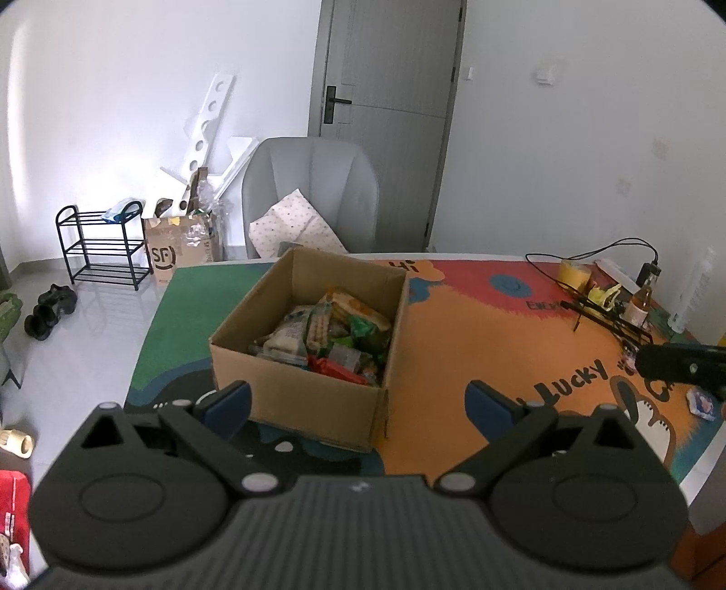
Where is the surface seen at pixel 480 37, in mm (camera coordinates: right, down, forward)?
(691, -1513, 1391)

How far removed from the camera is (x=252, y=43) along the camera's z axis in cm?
138.3

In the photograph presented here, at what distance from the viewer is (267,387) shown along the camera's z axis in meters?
0.27

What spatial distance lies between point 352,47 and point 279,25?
17.40 inches

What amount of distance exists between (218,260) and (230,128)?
76.9 centimetres

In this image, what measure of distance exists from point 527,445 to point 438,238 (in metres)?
2.23

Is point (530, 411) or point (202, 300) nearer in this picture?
point (530, 411)

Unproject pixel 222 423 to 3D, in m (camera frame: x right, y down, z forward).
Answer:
(-0.049, 0.043, 0.108)

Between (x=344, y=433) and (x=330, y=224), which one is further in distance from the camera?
(x=330, y=224)

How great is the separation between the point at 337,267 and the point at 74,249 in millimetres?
2331

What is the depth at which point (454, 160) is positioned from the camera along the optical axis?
1.90 metres

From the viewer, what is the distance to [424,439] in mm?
323

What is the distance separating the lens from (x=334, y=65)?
1559 mm

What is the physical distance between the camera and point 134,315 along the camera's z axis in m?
1.53

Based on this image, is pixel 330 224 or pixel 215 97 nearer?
pixel 330 224

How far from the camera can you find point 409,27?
1.48m

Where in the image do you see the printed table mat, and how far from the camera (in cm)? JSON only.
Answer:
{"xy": [477, 346], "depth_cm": 46.1}

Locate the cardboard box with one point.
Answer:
[312,362]

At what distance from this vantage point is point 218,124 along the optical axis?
1.58 m
